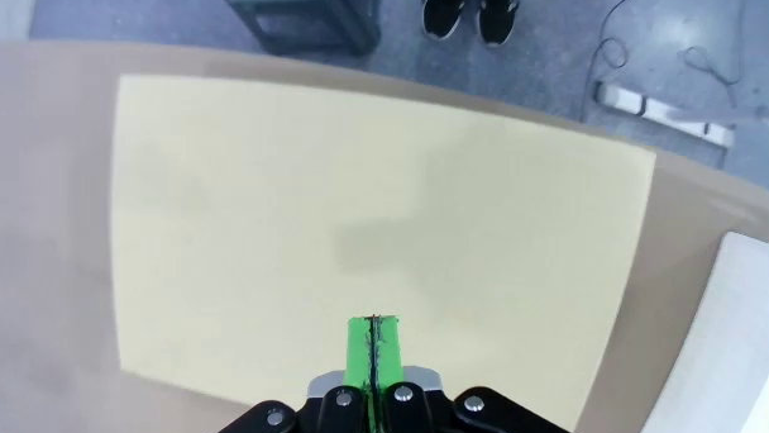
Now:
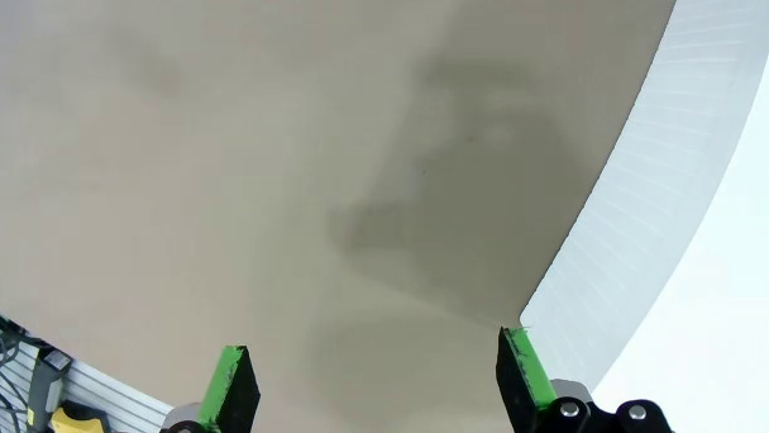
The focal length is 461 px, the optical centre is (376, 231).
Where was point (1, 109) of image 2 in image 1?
[165, 414]
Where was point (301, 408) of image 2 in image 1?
out of view
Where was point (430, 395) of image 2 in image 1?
out of view
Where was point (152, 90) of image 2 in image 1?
hidden
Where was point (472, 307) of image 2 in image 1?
out of view
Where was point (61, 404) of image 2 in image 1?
out of view
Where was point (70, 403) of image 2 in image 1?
out of view
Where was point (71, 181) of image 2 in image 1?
out of view
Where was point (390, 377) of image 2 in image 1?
out of view
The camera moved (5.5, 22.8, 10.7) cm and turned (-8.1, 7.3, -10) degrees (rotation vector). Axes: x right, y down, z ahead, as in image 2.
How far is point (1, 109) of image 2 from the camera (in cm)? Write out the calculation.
In image 1: (165, 414)
Lens distortion: too large to triangulate
Depth by eye ≈ 36.2 cm
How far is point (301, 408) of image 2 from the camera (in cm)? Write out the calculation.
In image 1: out of view, so can't triangulate
Depth by eye ≈ 38.1 cm
